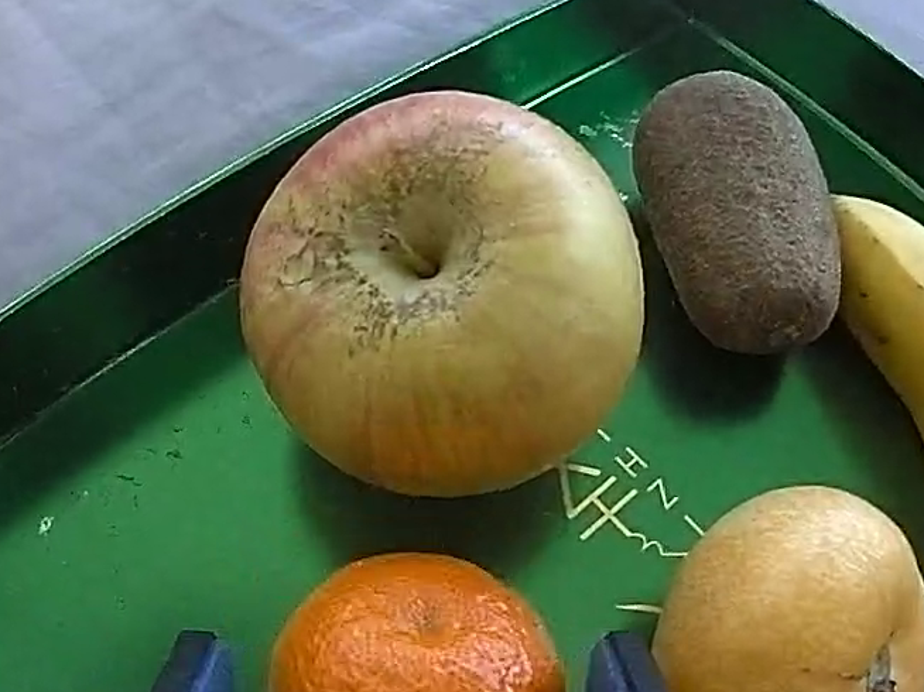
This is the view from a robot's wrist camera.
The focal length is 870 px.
Input: A mislabeled point sits on the brown oblong fruit located at (738, 228) although it was supposed to mark the apple. Is the mistake an offset to the right or left?
Output: right
Input: To list the apple after the brown oblong fruit located at (738, 228) when naming things across the image from one edge to the other, which edge, right or left, do you begin at?
Output: right
Input: Moving the green tray located at (144, 270) which way, left or right, would make it more off-centre in the picture?
Output: left
Input: Before grasping, the arm should get the green tray located at (144, 270) into the image centre. Should the camera yaw right or left?
Output: left
